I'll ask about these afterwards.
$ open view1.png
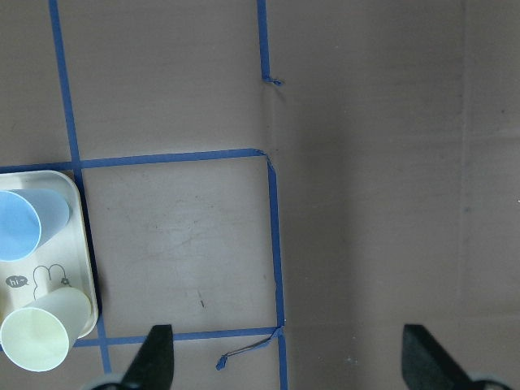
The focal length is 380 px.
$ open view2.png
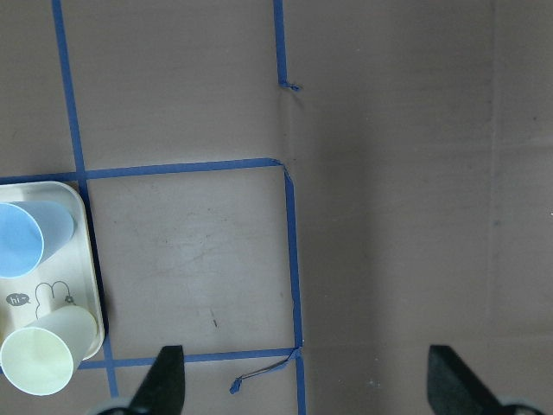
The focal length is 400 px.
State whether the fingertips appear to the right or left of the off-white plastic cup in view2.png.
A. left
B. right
B.
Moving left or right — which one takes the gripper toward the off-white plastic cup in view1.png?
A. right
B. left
B.
